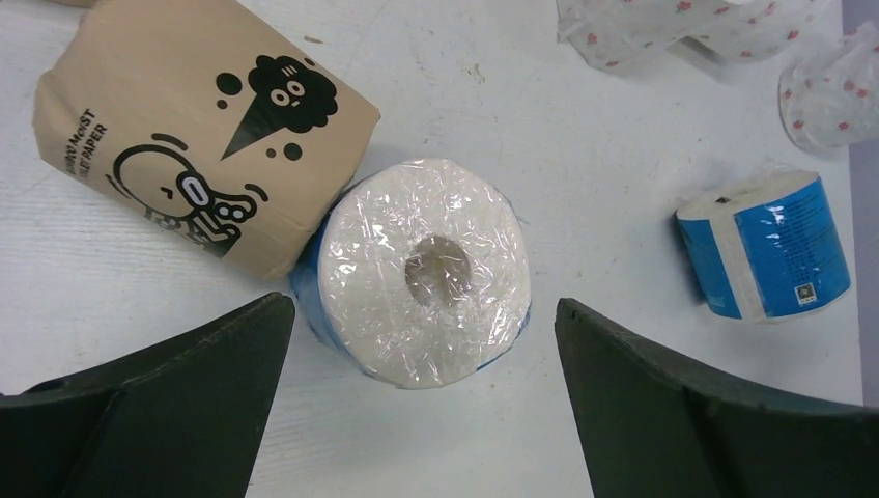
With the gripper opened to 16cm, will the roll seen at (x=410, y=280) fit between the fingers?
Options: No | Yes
Yes
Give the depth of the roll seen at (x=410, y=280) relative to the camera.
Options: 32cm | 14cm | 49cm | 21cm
21cm
